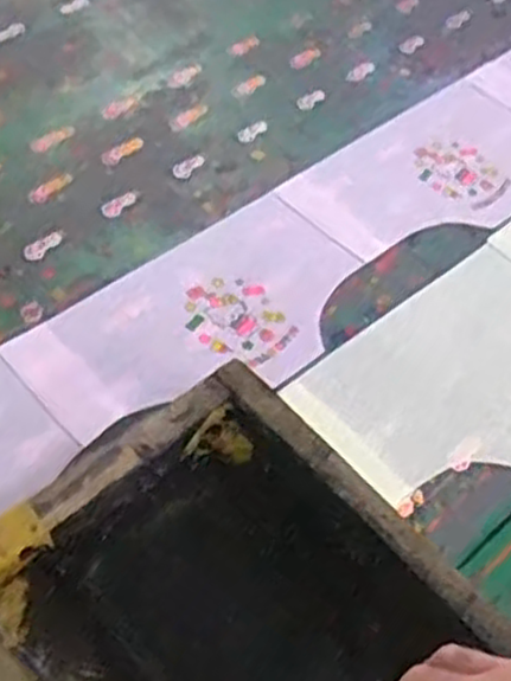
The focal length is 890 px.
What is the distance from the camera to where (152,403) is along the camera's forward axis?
2.114ft

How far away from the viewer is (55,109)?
2.768 ft

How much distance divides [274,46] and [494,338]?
1.363 ft

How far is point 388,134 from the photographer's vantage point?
845 mm

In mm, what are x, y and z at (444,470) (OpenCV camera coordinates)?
(134, 93, 628)

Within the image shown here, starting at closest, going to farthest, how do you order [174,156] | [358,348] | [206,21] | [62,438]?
[62,438] < [358,348] < [174,156] < [206,21]

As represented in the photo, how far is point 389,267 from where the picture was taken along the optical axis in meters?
0.747

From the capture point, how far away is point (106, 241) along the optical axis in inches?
29.41

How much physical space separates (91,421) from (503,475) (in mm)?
296

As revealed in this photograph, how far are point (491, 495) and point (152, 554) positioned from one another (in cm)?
24.2

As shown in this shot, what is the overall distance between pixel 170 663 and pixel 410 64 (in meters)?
0.657

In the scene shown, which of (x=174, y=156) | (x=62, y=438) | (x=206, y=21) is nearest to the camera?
(x=62, y=438)

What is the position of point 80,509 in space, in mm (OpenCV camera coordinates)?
(-109, 106, 555)

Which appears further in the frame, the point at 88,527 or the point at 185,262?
the point at 185,262

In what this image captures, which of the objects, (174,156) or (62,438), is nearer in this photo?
(62,438)

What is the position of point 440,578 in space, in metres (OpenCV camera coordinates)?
(0.113, 0.145, 0.534)

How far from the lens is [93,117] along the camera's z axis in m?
0.841

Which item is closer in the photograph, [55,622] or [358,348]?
[55,622]

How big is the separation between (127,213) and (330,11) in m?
0.378

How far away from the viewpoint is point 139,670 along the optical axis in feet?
1.747

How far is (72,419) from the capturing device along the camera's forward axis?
63.4 centimetres

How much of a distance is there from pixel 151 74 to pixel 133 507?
0.492 metres

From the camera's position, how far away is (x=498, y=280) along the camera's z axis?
0.735m
